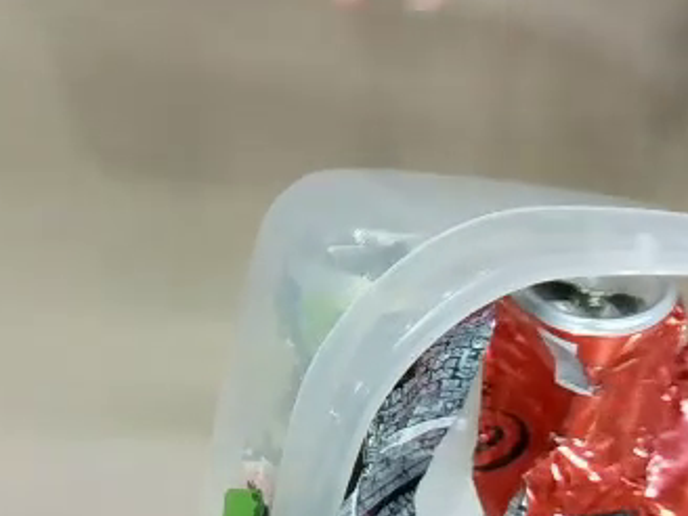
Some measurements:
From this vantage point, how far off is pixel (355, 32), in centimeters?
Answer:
Somewhere near 32.5 centimeters.
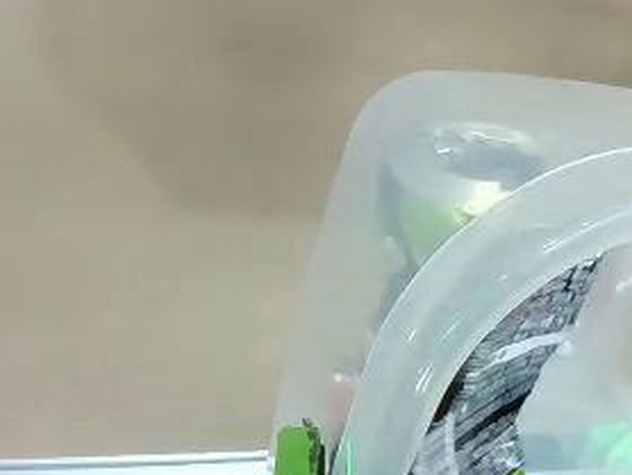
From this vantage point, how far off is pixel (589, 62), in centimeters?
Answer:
Somewhere near 33.4 centimeters.
